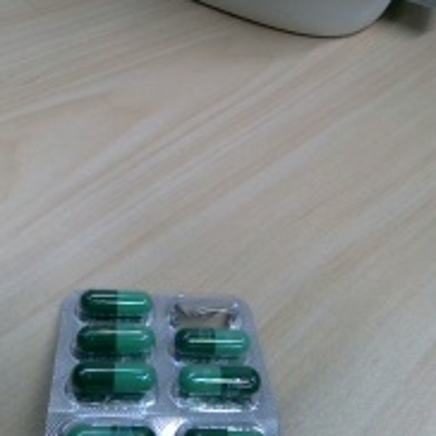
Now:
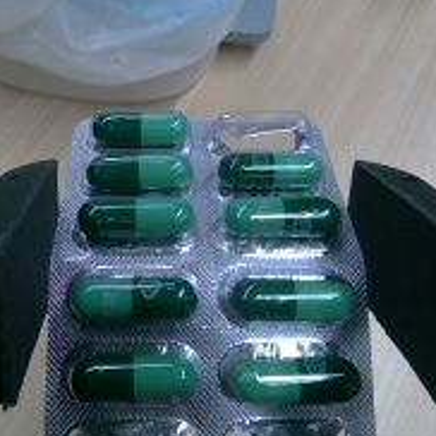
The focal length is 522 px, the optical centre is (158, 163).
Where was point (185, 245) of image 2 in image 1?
moved
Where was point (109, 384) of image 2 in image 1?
moved
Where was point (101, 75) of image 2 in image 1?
out of view
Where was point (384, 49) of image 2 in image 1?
out of view
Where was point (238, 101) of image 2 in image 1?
[394, 67]
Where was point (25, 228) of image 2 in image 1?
on the gripper
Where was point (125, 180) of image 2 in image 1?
on the gripper
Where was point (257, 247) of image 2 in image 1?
moved
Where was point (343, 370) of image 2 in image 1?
on the gripper
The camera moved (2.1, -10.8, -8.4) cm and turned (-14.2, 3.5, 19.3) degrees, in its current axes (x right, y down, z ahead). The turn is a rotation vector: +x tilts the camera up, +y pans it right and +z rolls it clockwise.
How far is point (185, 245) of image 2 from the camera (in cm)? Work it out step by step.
Match in image 1: it moved, so can't triangulate
Estimated depth ≈ 8.3 cm
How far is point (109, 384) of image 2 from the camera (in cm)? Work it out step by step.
Match in image 1: it moved, so can't triangulate
Estimated depth ≈ 7.4 cm
